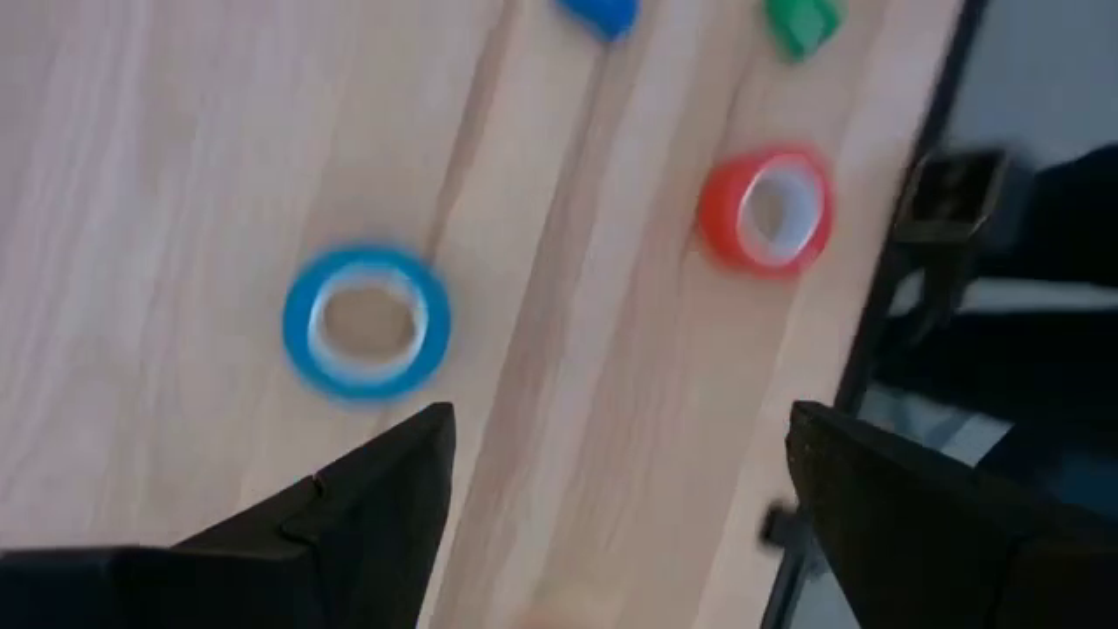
Prompt: Does a 10 cm opening suffice to grasp the blue tape at (351, 385) across its width?
Response: yes

Prompt: From where this photo was taken, how far away is the blue tape at (351, 385), in cm?
Response: 21.0

Prompt: Tell me how far into the scene the blue clip at (615, 27) sits, measured from the camera. Use cm.
Response: 24.0

